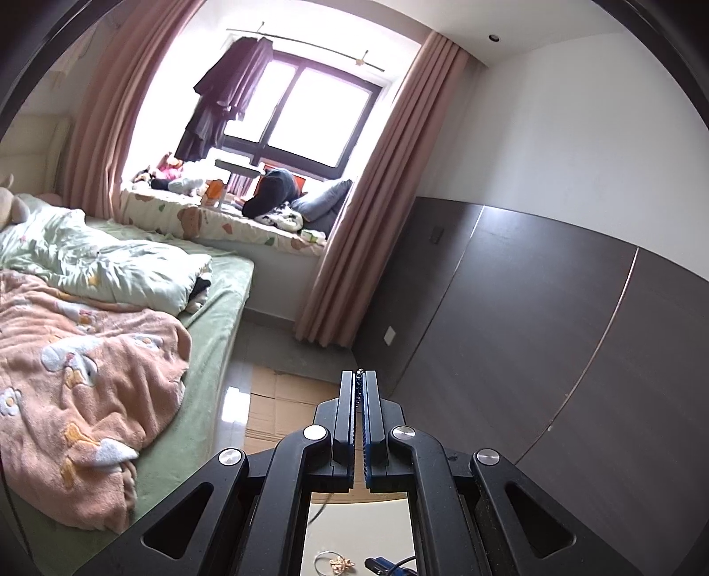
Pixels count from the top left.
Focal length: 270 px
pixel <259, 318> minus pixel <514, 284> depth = 37 inches
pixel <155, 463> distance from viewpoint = 13 inches
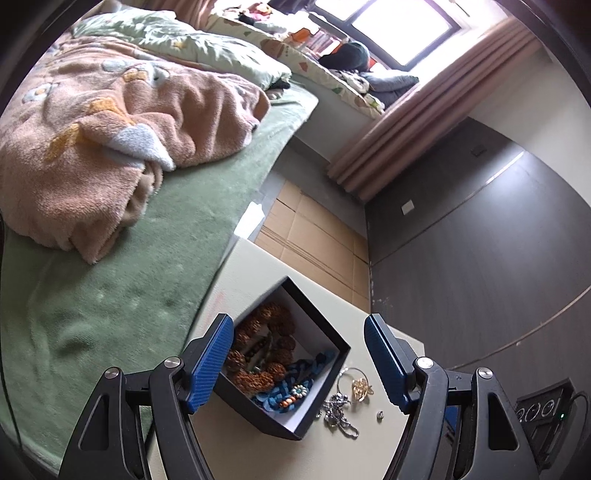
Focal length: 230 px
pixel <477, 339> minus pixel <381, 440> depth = 13 inches
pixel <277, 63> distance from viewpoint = 25 inches
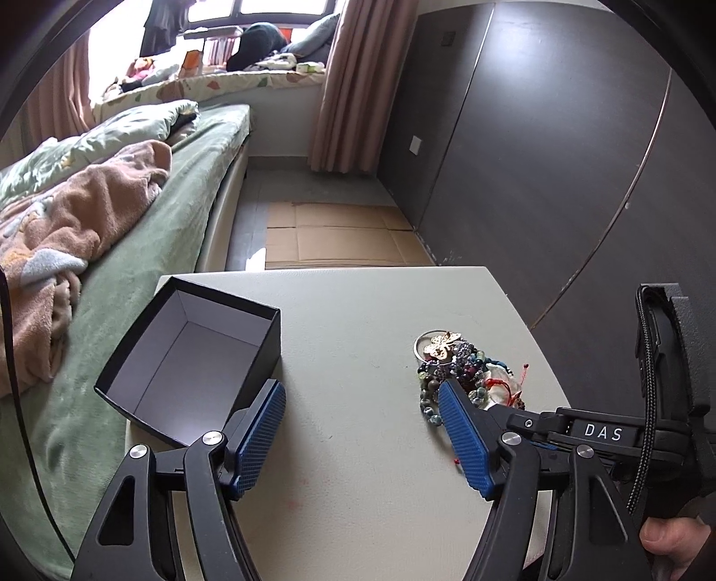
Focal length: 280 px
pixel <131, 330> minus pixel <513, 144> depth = -19 inches
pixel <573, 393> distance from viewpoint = 20 inches
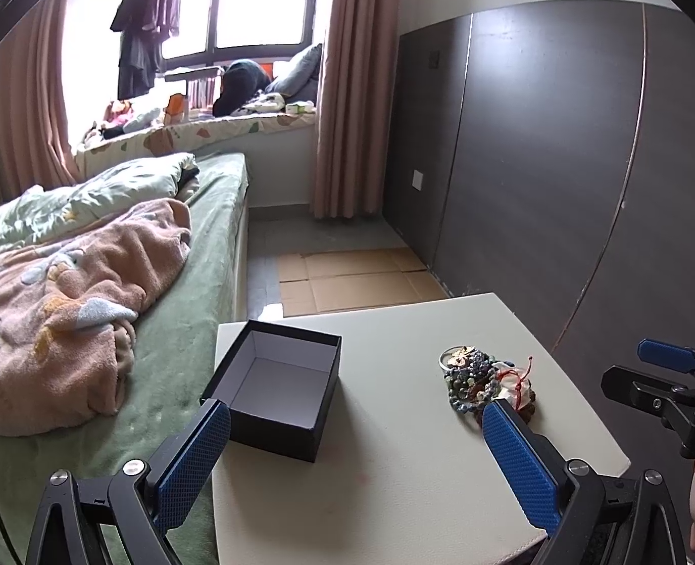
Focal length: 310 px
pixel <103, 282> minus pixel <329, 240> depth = -50 inches
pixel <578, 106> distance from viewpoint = 21 inches
